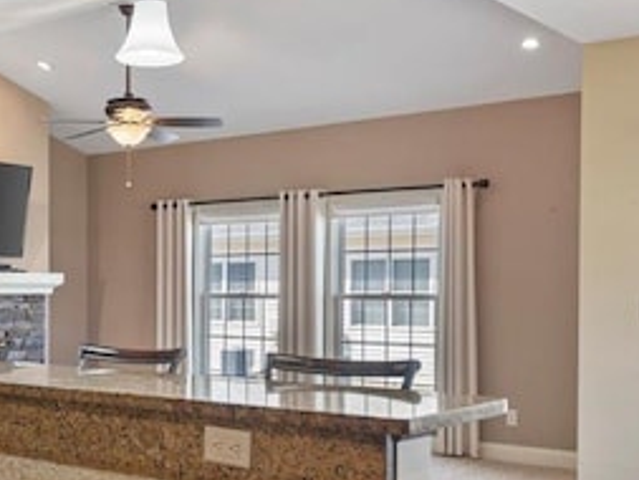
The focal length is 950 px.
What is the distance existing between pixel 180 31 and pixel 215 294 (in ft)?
9.36

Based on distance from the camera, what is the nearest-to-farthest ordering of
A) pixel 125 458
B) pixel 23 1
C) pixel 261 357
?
pixel 125 458, pixel 23 1, pixel 261 357

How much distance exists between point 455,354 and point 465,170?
1.43 m

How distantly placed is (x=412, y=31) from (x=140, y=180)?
143 inches

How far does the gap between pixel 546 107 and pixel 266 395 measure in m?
5.79

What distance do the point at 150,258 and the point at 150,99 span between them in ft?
5.93

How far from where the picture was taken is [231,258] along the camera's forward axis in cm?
902

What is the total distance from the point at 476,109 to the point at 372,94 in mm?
790

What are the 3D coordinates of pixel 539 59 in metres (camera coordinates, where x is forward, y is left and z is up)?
(7.11, -1.47, 1.24)

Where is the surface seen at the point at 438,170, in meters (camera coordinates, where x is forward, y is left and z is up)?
(7.92, -0.90, 0.54)

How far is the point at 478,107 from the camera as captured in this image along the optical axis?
7769 mm

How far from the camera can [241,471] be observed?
6.48 feet

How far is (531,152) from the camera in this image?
7.55m

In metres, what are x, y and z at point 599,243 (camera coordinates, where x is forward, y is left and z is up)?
(5.86, -1.56, -0.04)

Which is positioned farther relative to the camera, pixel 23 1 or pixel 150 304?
pixel 150 304

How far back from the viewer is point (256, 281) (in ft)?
29.1

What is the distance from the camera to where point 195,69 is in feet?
25.2

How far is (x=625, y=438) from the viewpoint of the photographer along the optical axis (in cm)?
579

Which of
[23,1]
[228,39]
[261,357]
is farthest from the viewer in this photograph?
[261,357]

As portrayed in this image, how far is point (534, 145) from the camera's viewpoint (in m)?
7.55

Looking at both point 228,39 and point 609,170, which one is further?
point 228,39

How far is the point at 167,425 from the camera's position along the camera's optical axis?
2080 mm

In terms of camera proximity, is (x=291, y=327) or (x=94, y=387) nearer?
(x=94, y=387)
